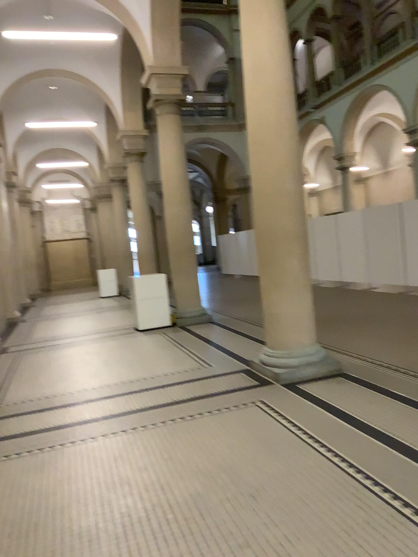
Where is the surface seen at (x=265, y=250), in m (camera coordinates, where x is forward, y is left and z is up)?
(4.73, -0.57, 0.27)

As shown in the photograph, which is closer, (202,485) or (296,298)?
(202,485)

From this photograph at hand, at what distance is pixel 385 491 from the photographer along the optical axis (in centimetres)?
250

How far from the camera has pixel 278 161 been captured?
4594mm

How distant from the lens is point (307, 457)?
117 inches

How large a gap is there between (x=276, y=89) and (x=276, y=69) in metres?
0.20

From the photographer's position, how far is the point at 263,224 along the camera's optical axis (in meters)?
4.68

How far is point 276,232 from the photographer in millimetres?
4648

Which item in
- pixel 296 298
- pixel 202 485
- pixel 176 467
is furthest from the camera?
pixel 296 298

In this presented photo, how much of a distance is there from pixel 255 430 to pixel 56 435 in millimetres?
1629

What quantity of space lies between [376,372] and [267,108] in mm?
2751

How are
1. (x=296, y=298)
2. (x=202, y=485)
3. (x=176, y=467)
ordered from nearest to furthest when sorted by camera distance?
(x=202, y=485) < (x=176, y=467) < (x=296, y=298)

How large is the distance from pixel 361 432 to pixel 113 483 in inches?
67.4

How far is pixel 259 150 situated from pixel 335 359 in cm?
225

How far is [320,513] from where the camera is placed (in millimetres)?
2367

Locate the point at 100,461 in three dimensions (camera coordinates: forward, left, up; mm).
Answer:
(3230, 761, -1280)

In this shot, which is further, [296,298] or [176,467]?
[296,298]

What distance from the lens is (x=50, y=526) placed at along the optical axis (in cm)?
249

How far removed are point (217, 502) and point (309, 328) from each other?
247 cm

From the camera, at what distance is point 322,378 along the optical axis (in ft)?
14.6

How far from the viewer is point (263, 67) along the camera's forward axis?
4473 mm

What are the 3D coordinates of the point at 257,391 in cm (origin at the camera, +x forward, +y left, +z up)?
(434, -44, -107)
